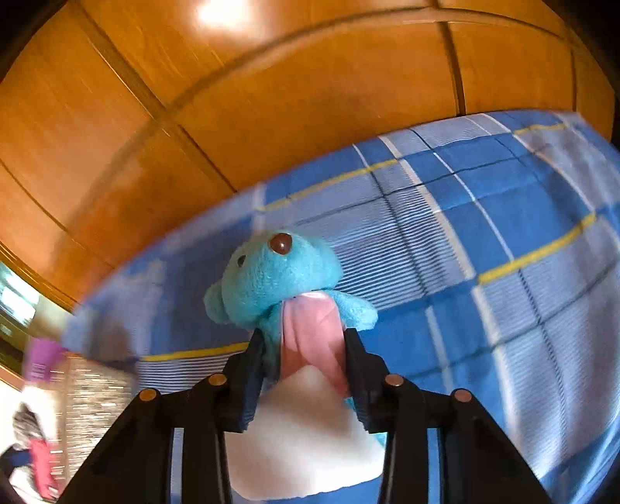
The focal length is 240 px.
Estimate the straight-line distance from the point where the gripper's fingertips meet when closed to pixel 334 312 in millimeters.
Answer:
24

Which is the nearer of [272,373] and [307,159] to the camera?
[272,373]

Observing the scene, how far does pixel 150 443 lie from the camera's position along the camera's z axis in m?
0.046

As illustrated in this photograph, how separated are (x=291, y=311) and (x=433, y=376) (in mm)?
102

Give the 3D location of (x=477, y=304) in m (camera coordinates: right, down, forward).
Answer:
(0.123, 0.024, 0.135)

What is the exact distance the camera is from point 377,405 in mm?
69

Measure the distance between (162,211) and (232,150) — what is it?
18.1cm

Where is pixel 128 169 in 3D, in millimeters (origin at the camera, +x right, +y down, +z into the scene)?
(-288, -165, 285)

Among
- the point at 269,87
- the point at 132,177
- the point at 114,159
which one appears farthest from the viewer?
the point at 132,177

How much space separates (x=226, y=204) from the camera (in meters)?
0.338

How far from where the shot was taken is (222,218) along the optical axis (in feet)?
1.053

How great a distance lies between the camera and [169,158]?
0.955 feet

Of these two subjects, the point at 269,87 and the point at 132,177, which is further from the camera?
the point at 132,177

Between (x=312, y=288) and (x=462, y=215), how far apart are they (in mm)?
155

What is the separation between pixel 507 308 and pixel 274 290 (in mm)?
160

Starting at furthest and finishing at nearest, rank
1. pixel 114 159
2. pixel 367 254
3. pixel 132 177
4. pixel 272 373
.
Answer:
1. pixel 132 177
2. pixel 114 159
3. pixel 367 254
4. pixel 272 373

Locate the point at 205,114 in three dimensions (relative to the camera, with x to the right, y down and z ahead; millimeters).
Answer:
(-132, -209, 248)

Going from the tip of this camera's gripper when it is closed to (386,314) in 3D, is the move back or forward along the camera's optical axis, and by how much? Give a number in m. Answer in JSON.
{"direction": "forward", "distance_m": 0.033}

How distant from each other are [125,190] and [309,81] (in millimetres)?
345

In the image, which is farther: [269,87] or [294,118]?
[294,118]

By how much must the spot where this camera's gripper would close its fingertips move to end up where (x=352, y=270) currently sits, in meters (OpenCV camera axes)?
(0.038, -0.036, 0.063)

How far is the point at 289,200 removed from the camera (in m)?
0.277

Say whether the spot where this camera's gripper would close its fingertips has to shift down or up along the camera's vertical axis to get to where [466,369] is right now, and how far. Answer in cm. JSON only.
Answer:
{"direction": "down", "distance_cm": 2.8}

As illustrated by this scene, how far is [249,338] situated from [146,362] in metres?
0.169

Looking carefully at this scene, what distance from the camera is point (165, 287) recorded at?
297 millimetres

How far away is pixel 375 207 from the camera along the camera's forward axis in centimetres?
21.7

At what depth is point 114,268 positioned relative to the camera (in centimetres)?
47.2
